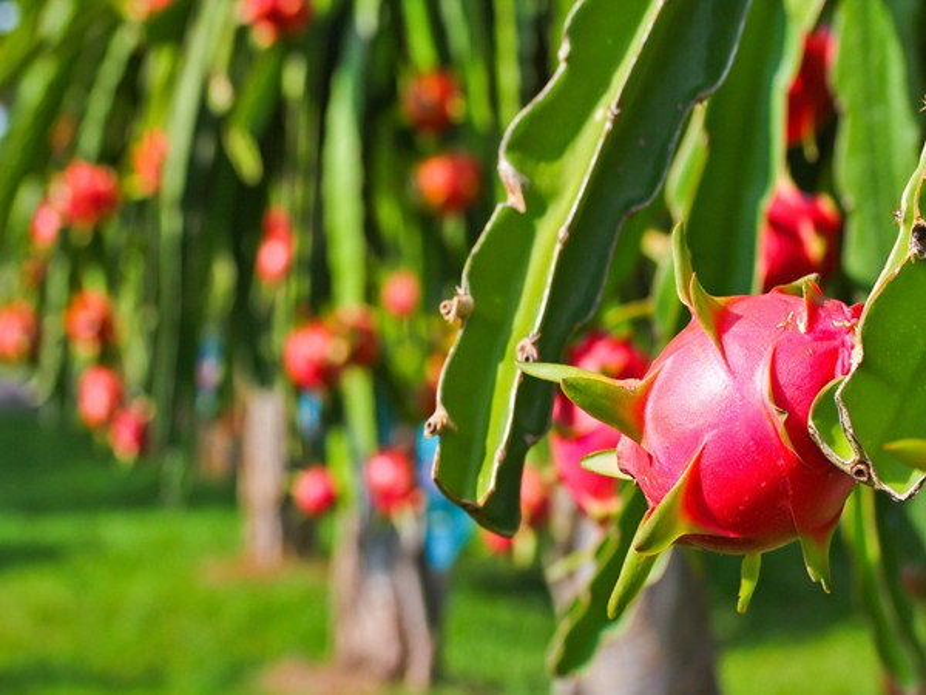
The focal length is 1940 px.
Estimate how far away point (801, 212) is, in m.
1.105
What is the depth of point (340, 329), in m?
1.626
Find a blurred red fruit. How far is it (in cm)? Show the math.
Position in the image: (587, 427)
Endpoints: (579, 507), (605, 334)
Apparent span = √((605 - 579)² + (507 - 334)²) = 175 px
True span ≈ 10.1 cm
Distance from the camera = focal length · true span / apparent span = 1940 · 10.1 / 175 = 112.0 cm
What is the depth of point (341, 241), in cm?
162.1
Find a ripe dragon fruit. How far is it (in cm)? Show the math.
Position in the image: (730, 428)
Endpoints: (619, 610), (764, 295)
Apparent span = √((764 - 619)² + (610 - 295)²) = 347 px
True span ≈ 13.6 cm
Distance from the camera = focal length · true span / apparent span = 1940 · 13.6 / 347 = 76.0 cm
